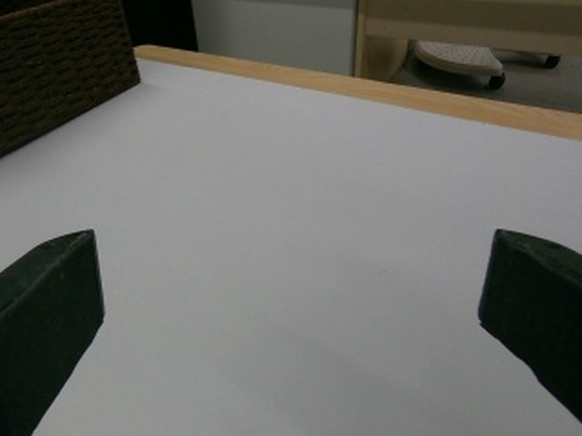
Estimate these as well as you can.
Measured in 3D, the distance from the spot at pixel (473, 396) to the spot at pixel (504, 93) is 1782 millimetres.
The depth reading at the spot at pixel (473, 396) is 202 millimetres.
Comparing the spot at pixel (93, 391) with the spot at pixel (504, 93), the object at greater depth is the spot at pixel (504, 93).
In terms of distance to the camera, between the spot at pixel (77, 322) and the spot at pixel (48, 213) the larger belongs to the spot at pixel (48, 213).
